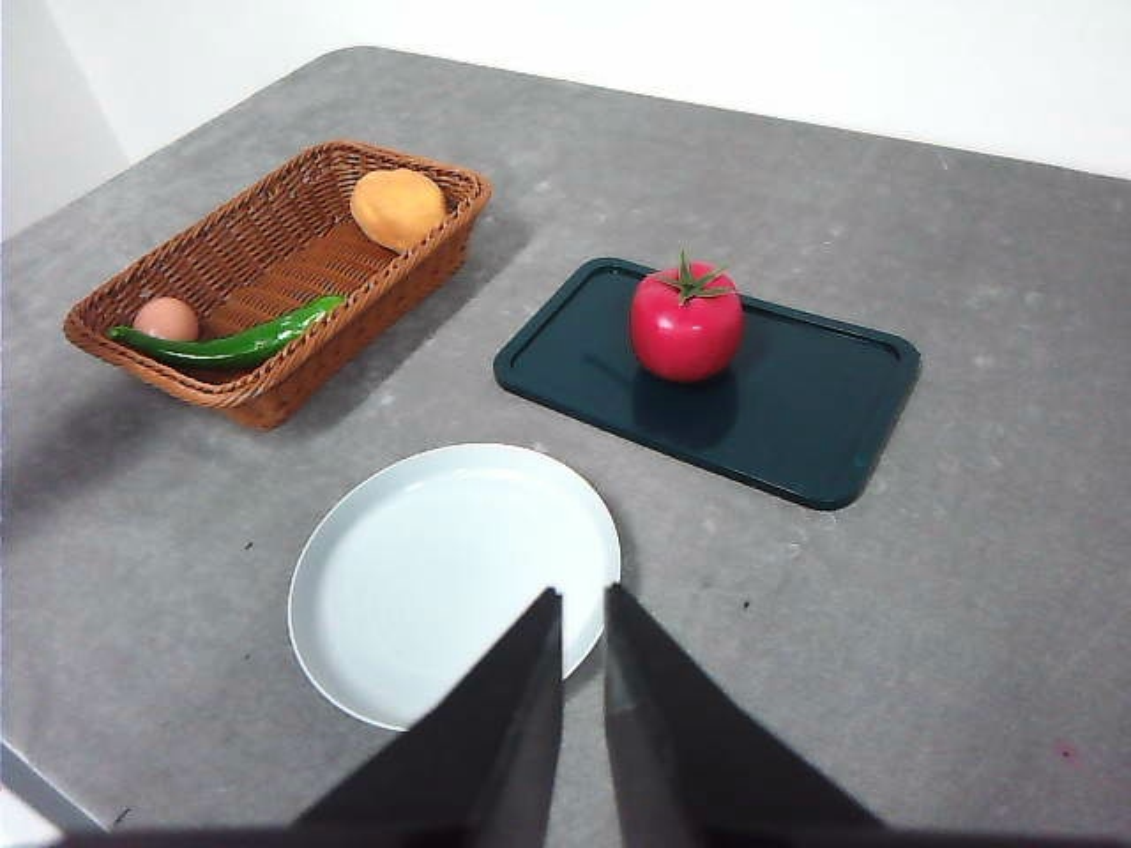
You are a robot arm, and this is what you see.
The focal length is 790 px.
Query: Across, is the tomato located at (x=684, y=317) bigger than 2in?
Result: yes
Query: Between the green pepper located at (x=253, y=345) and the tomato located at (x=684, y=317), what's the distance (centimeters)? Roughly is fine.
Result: My estimate is 30cm.
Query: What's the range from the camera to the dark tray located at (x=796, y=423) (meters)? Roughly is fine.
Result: 0.52m from the camera.
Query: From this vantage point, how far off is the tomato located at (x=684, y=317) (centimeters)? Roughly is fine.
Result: Roughly 50cm.
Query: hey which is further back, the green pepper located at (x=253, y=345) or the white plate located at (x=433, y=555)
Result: Looks like the green pepper.
